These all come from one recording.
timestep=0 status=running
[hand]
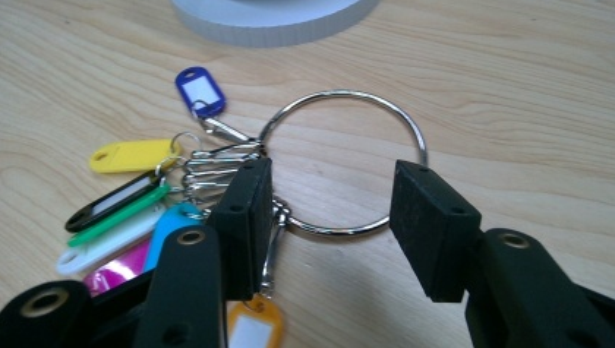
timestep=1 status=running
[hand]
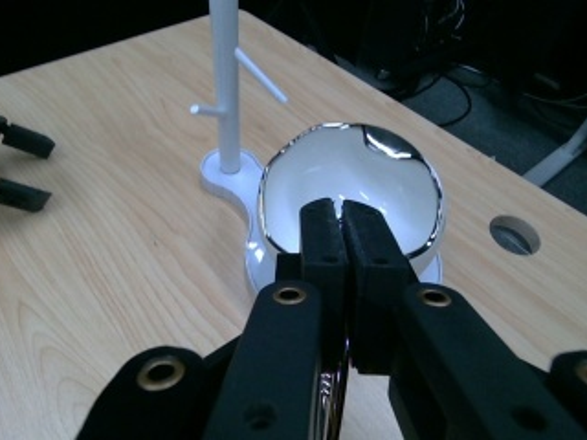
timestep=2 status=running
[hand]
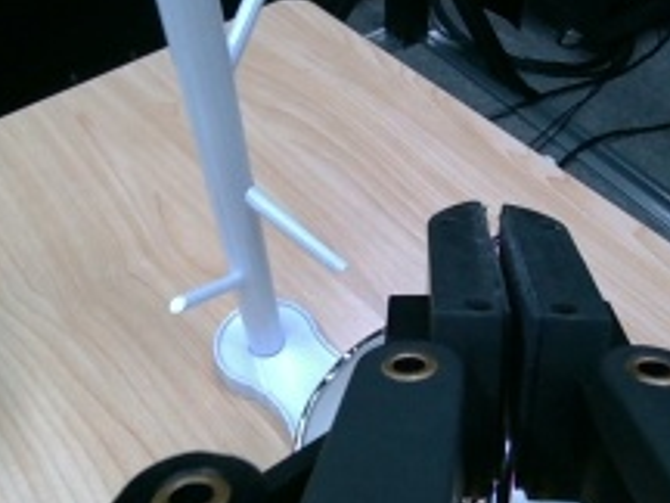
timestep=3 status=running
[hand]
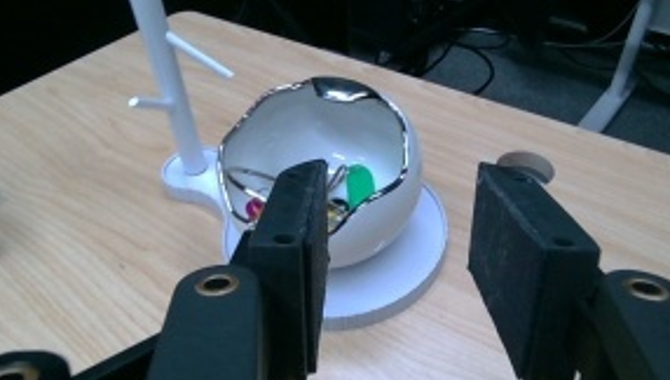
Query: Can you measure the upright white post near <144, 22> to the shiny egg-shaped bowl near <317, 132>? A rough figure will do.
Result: 143 mm
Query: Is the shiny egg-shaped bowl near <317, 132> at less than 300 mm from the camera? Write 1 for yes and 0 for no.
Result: 0
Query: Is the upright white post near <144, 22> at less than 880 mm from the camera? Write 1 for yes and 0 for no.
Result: 1
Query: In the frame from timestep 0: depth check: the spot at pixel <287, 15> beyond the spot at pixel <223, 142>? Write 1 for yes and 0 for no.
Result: 1
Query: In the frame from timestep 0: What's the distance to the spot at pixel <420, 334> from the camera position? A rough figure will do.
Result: 118 mm
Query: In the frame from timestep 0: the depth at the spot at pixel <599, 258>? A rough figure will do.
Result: 129 mm
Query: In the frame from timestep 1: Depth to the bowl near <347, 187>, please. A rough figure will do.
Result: 341 mm
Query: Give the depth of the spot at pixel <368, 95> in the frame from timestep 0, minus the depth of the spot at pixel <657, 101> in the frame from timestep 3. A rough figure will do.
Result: -1376 mm
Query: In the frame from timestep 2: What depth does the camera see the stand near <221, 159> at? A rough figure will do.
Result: 280 mm
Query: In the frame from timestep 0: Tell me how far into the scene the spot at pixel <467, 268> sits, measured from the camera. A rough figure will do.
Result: 73 mm
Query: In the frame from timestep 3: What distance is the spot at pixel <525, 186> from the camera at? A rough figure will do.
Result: 92 mm
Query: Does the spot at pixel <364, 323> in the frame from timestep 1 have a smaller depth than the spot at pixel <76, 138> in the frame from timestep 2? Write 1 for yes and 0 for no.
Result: 1
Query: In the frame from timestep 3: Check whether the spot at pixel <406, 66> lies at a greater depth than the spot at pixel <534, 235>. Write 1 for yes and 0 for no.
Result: 1
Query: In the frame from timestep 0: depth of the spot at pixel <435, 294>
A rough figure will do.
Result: 77 mm
